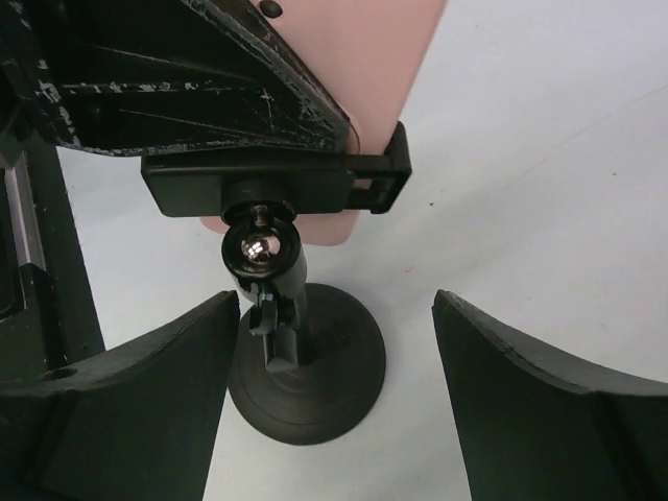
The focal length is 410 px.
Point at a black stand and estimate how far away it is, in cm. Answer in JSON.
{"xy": [305, 406], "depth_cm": 27.4}
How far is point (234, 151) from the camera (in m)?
0.136
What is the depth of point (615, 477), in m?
0.057
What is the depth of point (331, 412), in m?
0.273
